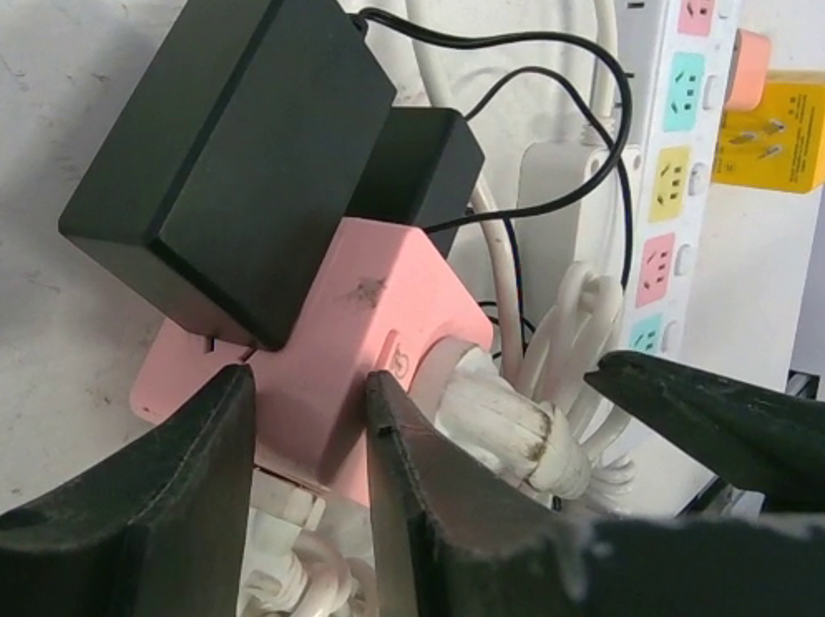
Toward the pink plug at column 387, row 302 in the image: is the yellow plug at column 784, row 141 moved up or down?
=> Down.
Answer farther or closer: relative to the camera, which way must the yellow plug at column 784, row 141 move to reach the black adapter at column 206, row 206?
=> Closer.
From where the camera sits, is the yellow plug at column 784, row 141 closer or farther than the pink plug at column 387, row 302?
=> Farther.
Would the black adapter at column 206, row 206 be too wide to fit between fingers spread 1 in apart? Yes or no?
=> Yes.
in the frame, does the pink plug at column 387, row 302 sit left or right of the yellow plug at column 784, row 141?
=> Left.
